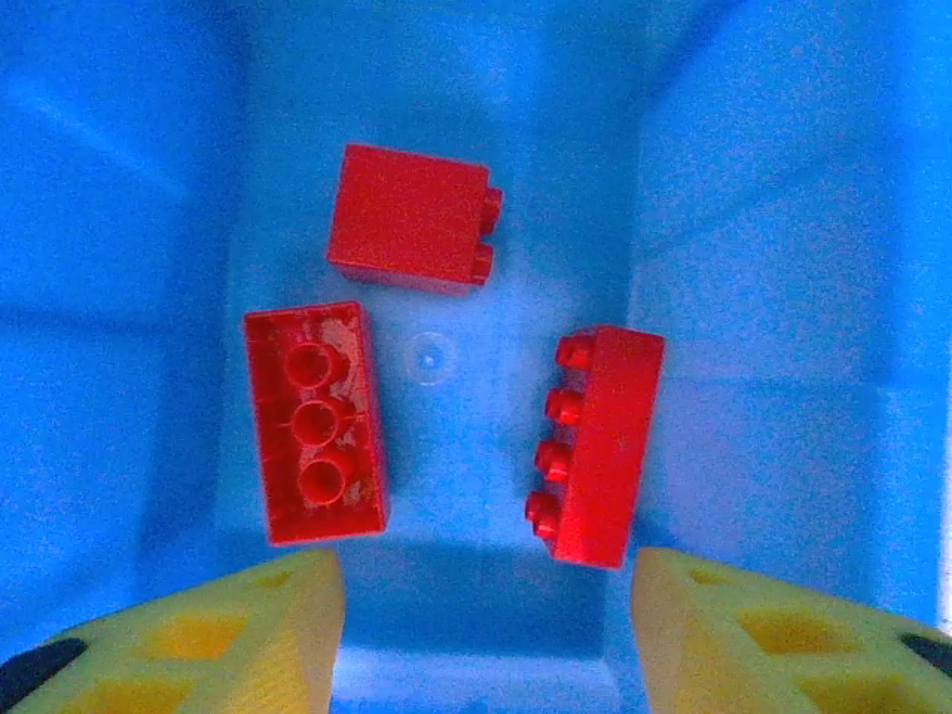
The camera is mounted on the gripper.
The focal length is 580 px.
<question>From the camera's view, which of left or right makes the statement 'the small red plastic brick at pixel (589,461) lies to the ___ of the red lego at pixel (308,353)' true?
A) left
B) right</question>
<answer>B</answer>
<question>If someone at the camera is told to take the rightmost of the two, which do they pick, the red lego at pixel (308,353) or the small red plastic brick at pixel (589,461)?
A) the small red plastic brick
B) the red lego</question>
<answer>A</answer>
